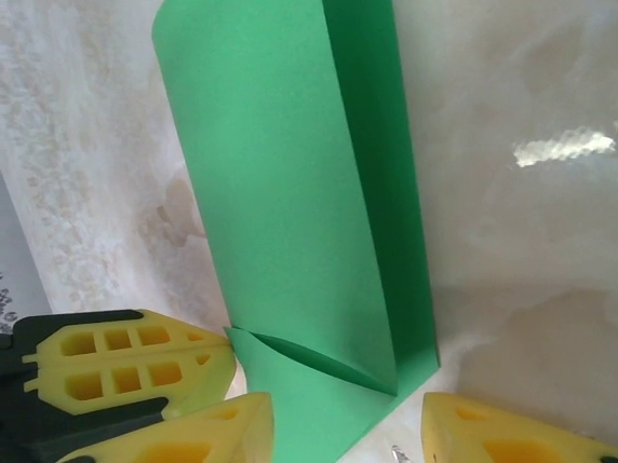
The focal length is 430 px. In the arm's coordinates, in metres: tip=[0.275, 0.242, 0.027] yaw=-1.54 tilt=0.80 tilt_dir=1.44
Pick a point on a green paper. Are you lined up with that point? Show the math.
Green paper: pixel (282, 77)
Going straight down, the gripper lands at: (373, 395)
Error right in the picture ≈ -0.023 m
Error up in the picture ≈ 0.070 m
Picture right, in the arm's axes = (cos(yaw), sin(yaw)) = (cos(-1.54), sin(-1.54)) = (0.031, -1.000)
Picture up, in the arm's axes = (-sin(yaw), cos(yaw)) = (1.000, 0.031)
Move = error right × picture right + error up × picture up = -0.023 × (0.031, -1.000) + 0.070 × (1.000, 0.031) = (0.069, 0.025) m
Goal = tip + move = (0.275, 0.242) + (0.069, 0.025) = (0.344, 0.267) m
Length of the move = √(0.069² + 0.025²) = 0.073 m
Lined up (within 0.02 m)? 0.073 ≥ 0.02, so no
